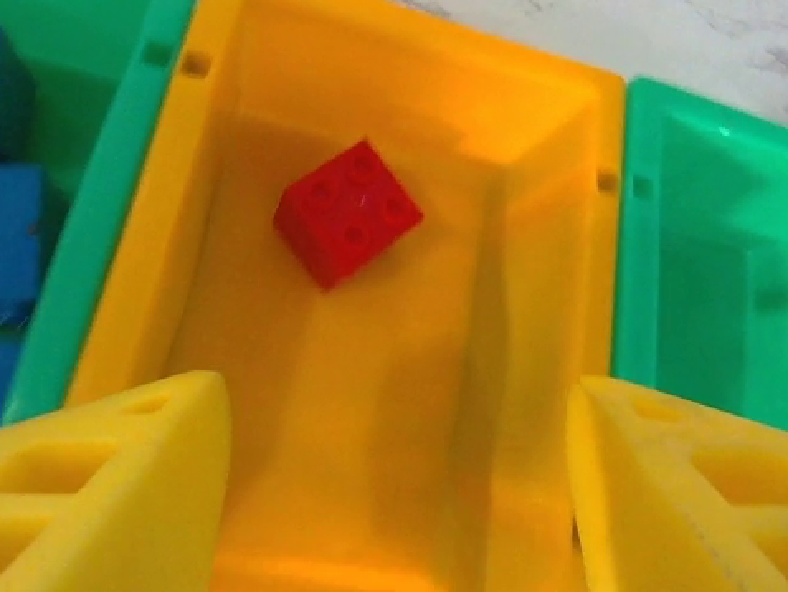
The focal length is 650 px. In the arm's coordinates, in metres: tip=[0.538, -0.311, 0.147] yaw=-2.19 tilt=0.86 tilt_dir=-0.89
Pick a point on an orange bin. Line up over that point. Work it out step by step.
Orange bin: at (544, 227)
Spot straight below the gripper: (287, 405)
Offset right in the image: about 0.069 m
Offset up in the image: about 0.054 m
Image right, in the arm's axes = (cos(yaw), sin(yaw)) = (cos(-2.19), sin(-2.19)) = (-0.580, -0.814)
Image up, in the arm's axes = (-sin(yaw), cos(yaw)) = (0.814, -0.580)
Move = offset right * image right + offset up * image up = 0.069 * (-0.580, -0.814) + 0.054 * (0.814, -0.580) = (0.004, -0.087) m
Goal = tip + move = (0.538, -0.311) + (0.004, -0.087) = (0.542, -0.398) m
Distance to move = sqrt(0.004^2 + (-0.087)^2) = 0.087 m
Lined up to begin with (within 0.02 m)? 0.087 >= 0.02, so no
